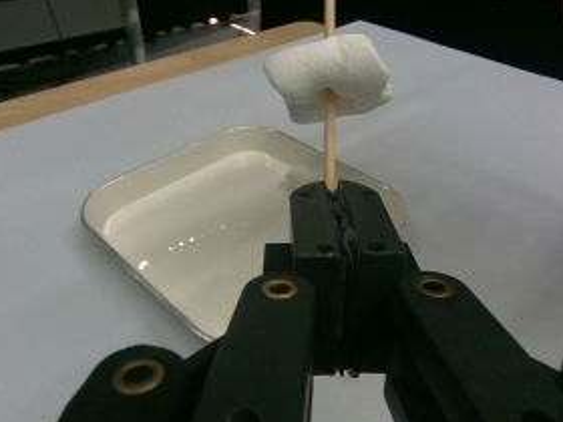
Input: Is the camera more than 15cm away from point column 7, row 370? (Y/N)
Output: Y
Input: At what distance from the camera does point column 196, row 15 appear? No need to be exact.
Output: Roughly 231cm
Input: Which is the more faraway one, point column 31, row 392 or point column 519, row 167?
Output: Point column 519, row 167
